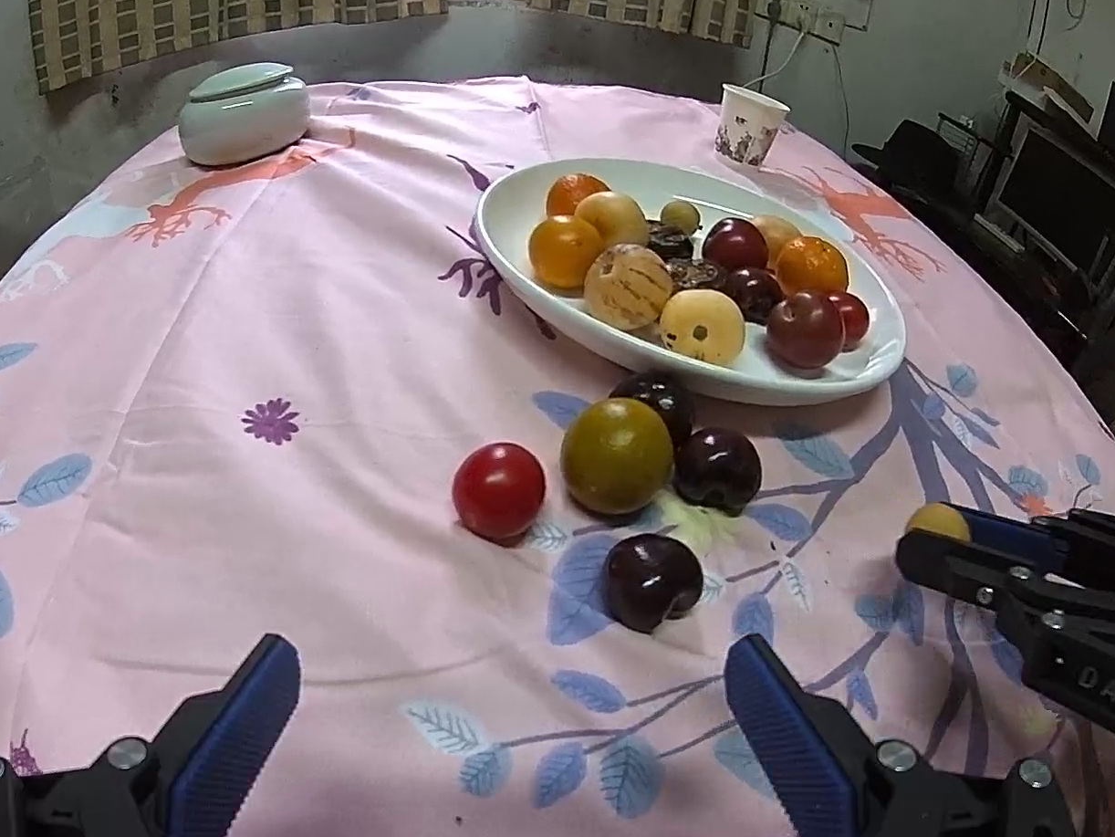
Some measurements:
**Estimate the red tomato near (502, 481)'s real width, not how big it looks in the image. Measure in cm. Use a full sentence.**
The red tomato near (502, 481) is approximately 2.9 cm in width.

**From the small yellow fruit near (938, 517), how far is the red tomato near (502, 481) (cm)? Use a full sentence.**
The distance separating the small yellow fruit near (938, 517) and the red tomato near (502, 481) is roughly 15.3 cm.

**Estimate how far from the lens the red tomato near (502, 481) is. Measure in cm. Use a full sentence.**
The distance between the lens and the red tomato near (502, 481) is 17.7 cm.

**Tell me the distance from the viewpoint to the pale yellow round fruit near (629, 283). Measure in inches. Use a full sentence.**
The depth of the pale yellow round fruit near (629, 283) is 9.1 in.

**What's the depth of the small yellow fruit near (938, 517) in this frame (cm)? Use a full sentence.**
Relative to the camera, the small yellow fruit near (938, 517) sits at a depth of 15.2 cm.

